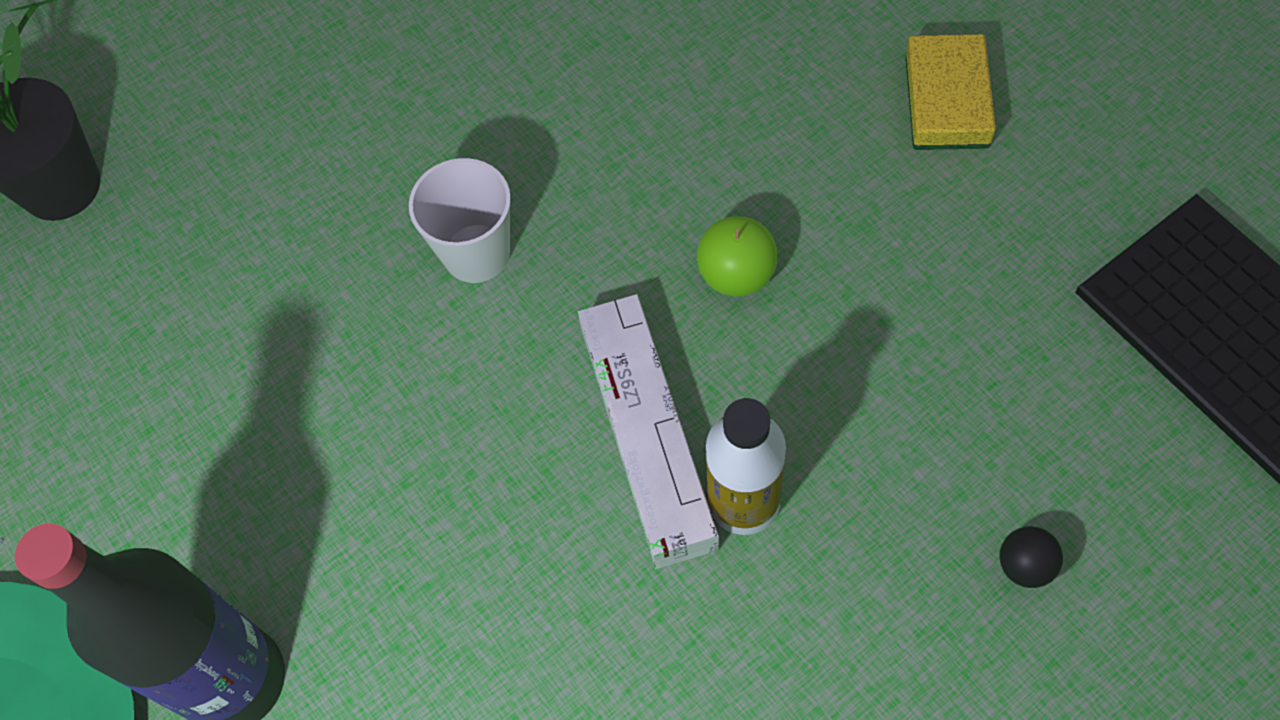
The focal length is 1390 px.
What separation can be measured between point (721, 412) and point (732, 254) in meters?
0.119

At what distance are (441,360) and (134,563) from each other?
34.1 centimetres

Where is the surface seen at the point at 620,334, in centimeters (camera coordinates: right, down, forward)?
(-1.5, -1.9, 104.5)

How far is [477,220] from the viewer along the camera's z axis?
1.125 m

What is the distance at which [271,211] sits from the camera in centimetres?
115.1

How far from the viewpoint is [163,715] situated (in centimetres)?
97.8

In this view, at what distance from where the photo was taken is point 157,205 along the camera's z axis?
1.160 m

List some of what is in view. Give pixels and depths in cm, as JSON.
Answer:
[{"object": "ball", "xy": [1031, 557], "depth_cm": 94.9}, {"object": "box", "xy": [648, 432], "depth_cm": 101.0}]

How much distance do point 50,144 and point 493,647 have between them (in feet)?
1.722

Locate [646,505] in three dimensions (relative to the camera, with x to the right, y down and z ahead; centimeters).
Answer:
(0.5, 10.3, 98.6)

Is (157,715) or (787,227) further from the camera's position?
(787,227)

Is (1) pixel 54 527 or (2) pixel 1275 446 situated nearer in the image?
(1) pixel 54 527

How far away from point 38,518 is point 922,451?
0.664m

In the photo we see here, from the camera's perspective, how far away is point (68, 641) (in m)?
0.990

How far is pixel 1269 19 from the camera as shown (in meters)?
1.176

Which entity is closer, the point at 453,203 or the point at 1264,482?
the point at 1264,482

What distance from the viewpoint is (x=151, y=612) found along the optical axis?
0.789 m

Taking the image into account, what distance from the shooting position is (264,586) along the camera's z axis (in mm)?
1014
